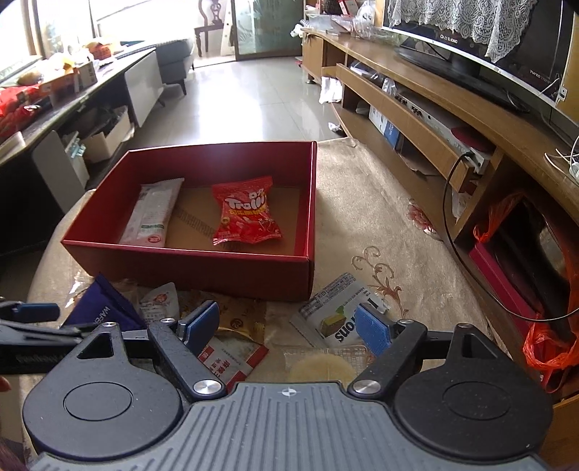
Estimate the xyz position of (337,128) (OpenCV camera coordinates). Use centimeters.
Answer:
(18.8, -46.8, 100.4)

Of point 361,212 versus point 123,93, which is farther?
point 123,93

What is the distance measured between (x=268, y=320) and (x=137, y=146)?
3.757ft

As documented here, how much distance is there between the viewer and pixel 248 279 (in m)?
0.23

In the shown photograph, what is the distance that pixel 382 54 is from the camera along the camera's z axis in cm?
62.0

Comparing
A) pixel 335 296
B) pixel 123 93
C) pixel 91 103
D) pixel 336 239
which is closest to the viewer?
pixel 335 296

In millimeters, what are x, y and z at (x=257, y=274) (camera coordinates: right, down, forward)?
(-27, 25, 222)

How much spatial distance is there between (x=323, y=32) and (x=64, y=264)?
1.42 m

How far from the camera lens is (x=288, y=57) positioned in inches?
82.93

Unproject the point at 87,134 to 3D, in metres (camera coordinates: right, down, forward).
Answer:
(-0.707, -0.382, 0.685)

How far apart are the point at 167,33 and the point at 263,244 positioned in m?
3.54

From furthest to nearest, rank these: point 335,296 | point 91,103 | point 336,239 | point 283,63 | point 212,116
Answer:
point 283,63, point 212,116, point 91,103, point 336,239, point 335,296

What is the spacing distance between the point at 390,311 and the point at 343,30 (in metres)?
1.21

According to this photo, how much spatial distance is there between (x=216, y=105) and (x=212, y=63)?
4.374 ft

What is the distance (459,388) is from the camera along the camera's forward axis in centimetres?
4.9

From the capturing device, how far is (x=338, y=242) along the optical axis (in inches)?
11.78

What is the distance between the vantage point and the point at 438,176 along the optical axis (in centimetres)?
63.8

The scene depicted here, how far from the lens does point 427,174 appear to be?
634 millimetres

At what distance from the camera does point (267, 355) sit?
22.6 cm

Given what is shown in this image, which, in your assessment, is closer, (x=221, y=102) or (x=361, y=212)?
(x=361, y=212)

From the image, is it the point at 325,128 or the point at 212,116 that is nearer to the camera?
the point at 325,128

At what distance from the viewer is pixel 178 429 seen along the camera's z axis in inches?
1.60

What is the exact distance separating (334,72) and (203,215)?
3.341 ft
